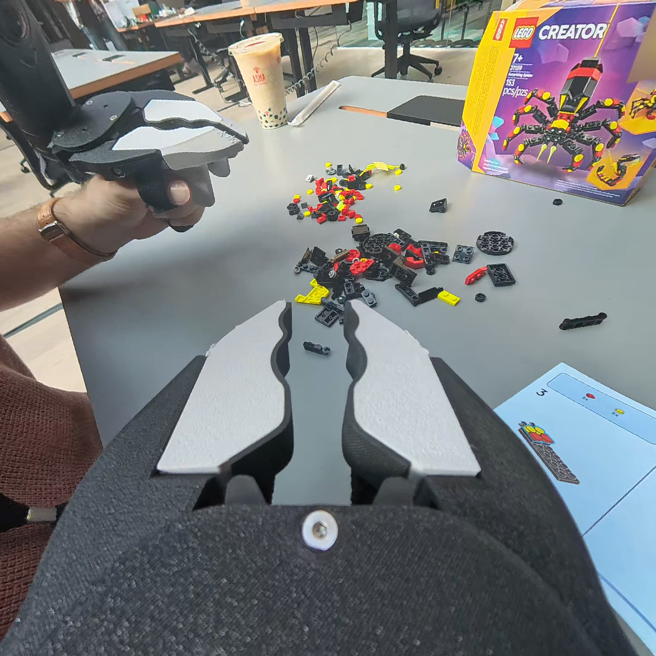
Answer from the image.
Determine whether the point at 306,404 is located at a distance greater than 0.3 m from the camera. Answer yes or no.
No.

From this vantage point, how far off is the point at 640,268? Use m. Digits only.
0.249

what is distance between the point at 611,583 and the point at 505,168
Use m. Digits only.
0.377

